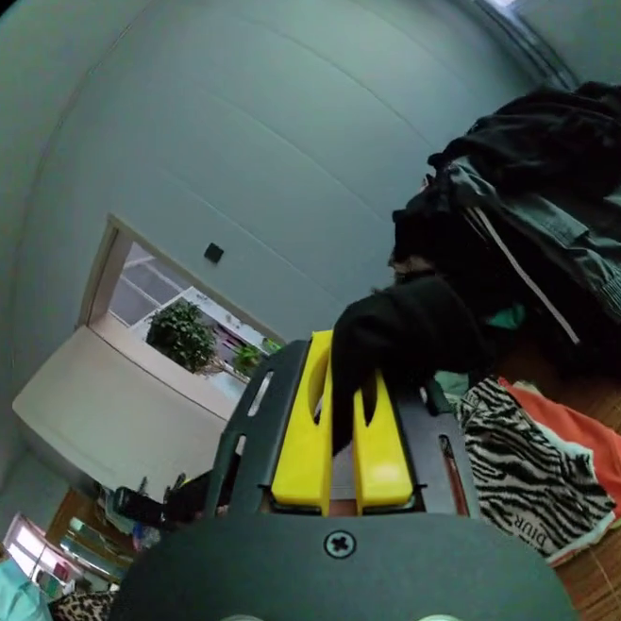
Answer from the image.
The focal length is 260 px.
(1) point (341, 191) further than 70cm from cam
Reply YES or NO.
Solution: YES
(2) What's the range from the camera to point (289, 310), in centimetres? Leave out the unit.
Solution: 178.5
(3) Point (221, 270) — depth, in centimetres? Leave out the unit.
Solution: 170.6
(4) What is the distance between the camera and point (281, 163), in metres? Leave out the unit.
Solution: 1.450
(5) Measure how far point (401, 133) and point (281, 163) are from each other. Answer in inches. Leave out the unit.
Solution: 28.6
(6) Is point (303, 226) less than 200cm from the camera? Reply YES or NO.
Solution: YES
